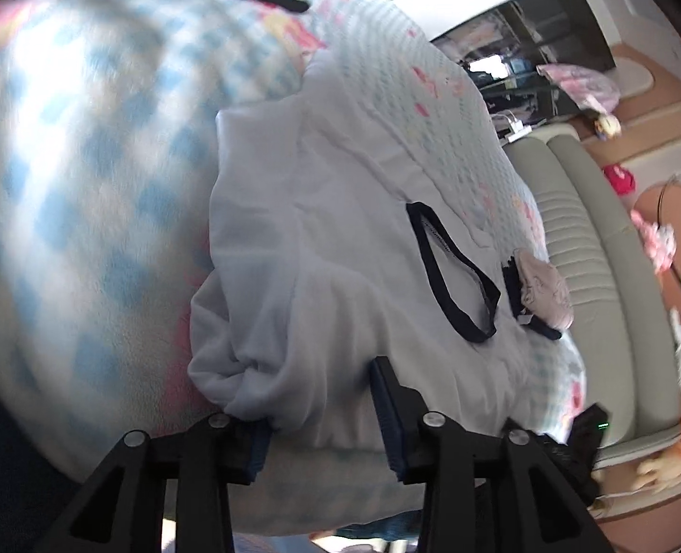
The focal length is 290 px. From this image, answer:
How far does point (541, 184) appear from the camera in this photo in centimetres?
104.0

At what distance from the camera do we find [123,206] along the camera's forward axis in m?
0.08

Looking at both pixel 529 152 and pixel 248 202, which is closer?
pixel 248 202

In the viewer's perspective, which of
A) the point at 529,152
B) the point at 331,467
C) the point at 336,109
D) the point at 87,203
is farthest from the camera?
the point at 529,152

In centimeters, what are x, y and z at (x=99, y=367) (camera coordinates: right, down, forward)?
(-7.3, 2.7, 6.3)

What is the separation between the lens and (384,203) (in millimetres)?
193

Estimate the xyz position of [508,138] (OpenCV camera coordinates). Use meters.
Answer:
(0.920, -0.754, 1.269)

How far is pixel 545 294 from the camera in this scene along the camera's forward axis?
1.537 feet

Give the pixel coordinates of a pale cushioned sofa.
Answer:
(610,279)

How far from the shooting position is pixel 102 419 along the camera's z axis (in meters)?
0.06

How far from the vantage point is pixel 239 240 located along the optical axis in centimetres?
9.1

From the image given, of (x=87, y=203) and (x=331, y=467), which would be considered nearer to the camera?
(x=87, y=203)

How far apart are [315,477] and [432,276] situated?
0.15m

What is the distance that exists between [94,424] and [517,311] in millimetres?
555

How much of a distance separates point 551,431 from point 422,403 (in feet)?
1.81

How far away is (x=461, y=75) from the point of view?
89.3cm

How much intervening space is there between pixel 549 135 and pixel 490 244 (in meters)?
1.34

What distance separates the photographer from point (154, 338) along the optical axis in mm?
79

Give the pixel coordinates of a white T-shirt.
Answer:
[331,260]
